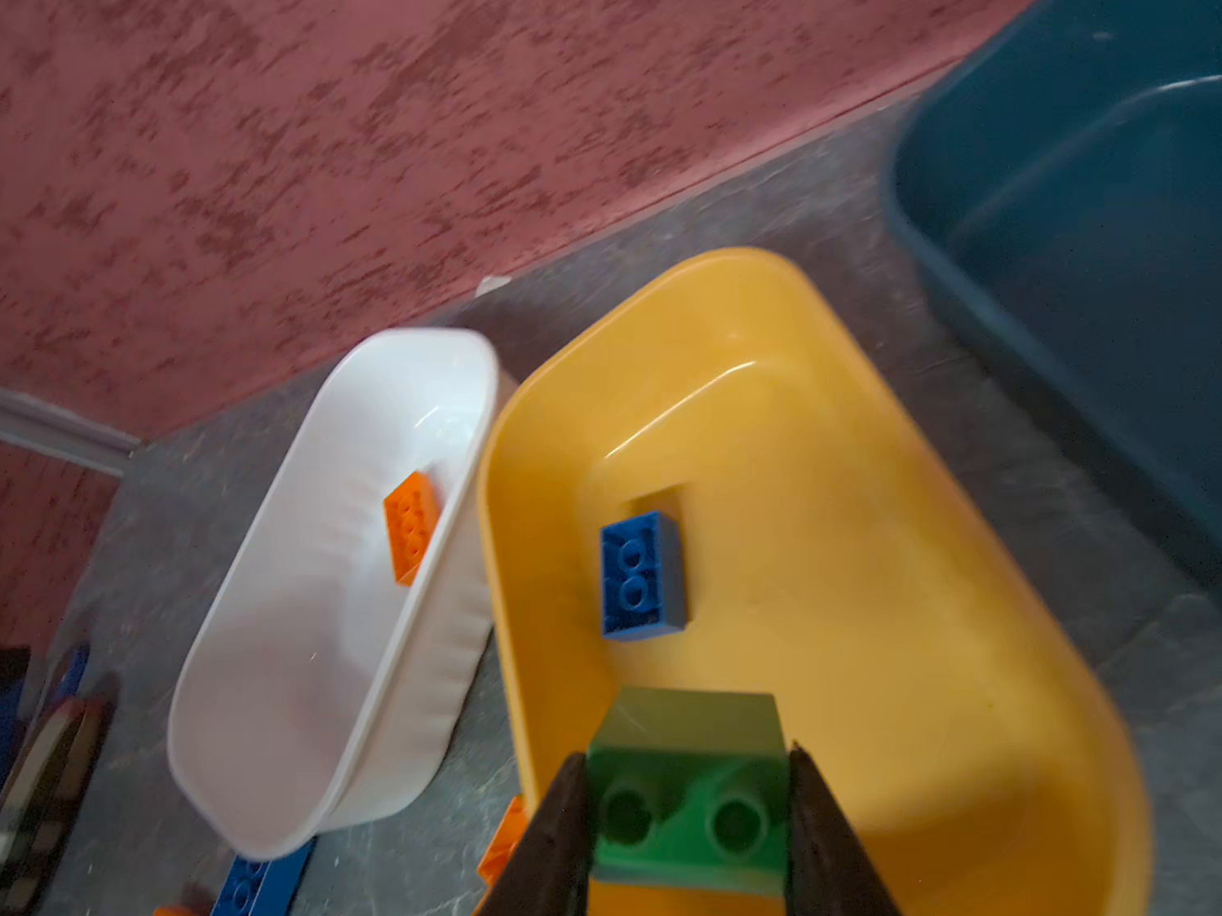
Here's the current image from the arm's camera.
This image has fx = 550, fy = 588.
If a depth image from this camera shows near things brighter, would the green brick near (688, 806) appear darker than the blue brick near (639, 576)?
no
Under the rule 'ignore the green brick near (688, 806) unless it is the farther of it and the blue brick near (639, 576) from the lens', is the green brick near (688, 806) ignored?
yes
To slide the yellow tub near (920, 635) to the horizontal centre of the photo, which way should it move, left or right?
left
